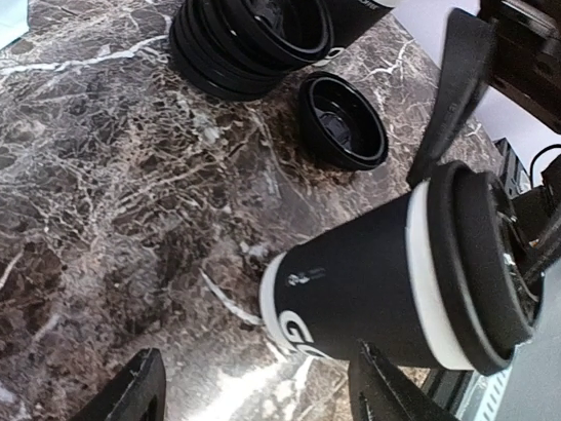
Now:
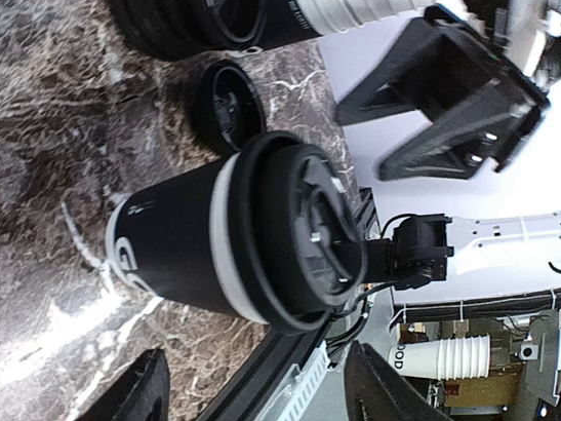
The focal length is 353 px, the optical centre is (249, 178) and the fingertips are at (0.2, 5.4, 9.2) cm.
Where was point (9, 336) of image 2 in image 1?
[183, 414]
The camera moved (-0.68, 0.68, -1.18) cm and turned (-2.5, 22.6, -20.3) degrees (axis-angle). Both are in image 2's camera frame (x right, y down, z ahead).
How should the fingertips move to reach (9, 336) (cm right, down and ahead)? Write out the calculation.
Same point in image 1: (183, 414)
Lens distortion: too large to triangulate
Estimated depth ≈ 13.2 cm
Right of the camera ≈ -11.7 cm
Down from the camera ≈ 7.7 cm
Offset = (right, down, depth) - fingertips = (-11.7, 7.7, 13.2) - (0.2, 5.4, 9.2) = (-11.9, 2.3, 4.0) cm
Is that point where the fingertips would close? no
